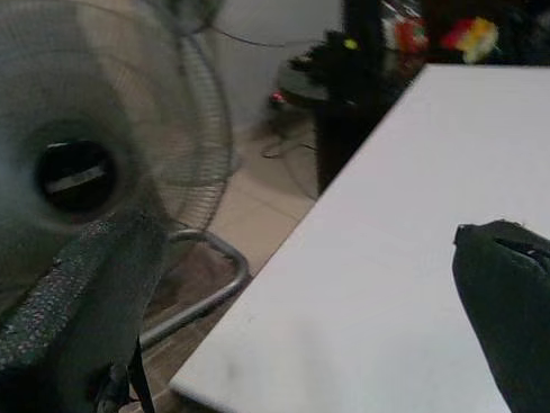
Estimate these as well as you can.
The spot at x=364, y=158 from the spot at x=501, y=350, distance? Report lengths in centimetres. Just about 41.8 centimeters.
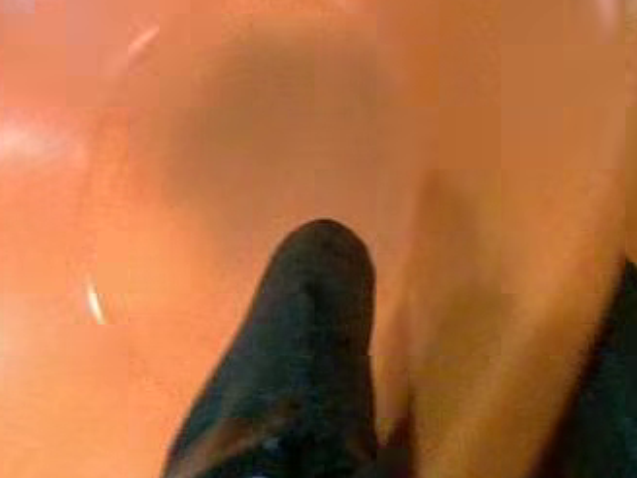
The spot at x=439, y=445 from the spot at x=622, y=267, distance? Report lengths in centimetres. Just about 2.2 centimeters.
